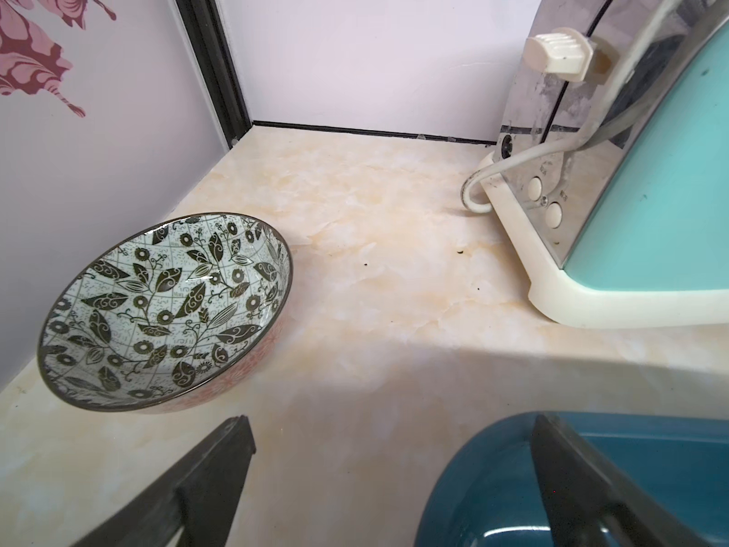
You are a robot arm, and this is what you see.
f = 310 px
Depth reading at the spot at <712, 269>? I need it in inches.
6.4
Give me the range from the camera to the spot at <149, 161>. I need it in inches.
14.0
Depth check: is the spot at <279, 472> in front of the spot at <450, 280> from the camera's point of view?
Yes
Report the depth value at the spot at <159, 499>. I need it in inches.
2.6
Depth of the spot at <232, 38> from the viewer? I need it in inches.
15.2
